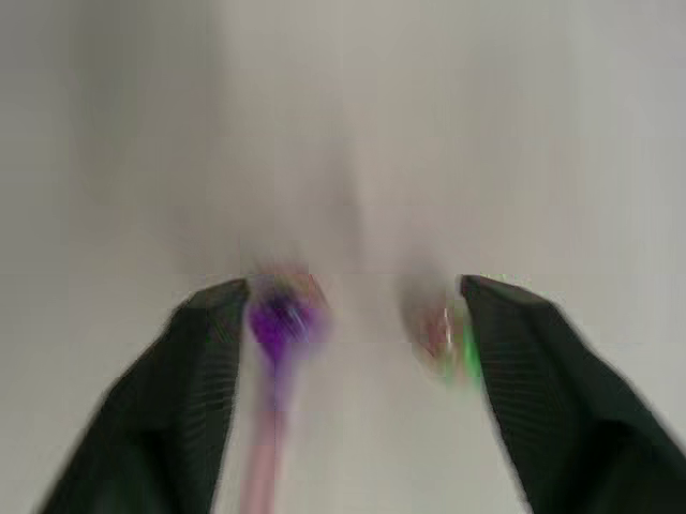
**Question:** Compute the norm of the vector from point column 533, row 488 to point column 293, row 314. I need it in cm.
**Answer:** 6.8 centimetres

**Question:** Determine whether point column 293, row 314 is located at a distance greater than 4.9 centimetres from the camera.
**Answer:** yes

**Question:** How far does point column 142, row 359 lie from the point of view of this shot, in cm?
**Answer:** 6.8 centimetres

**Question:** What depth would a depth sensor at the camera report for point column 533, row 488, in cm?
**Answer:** 6.9 centimetres

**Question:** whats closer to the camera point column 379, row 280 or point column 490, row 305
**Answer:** point column 490, row 305

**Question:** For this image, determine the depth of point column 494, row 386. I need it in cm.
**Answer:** 8.3 centimetres

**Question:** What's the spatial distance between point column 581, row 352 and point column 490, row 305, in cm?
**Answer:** 2.2 centimetres

